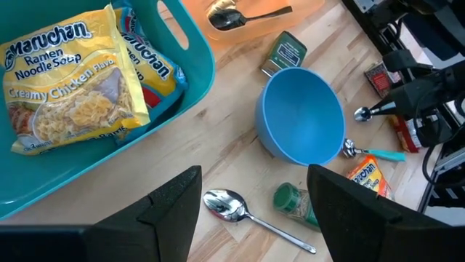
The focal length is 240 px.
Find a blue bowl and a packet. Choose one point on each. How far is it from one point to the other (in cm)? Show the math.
Blue bowl: pixel (299, 115), depth ≈ 41.0 cm
Packet: pixel (73, 90), depth ≈ 22.9 cm
Gap in the image plane ≈ 27.2 cm
Depth gap = 41.0 - 22.9 = 18.1 cm
Straight-line distance = √(gap in the image plane² + depth gap²) = √(27.2² + 18.1²) = 32.7 cm
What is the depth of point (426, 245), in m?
0.048
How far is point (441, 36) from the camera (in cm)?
146.0
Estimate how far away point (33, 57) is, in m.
0.225
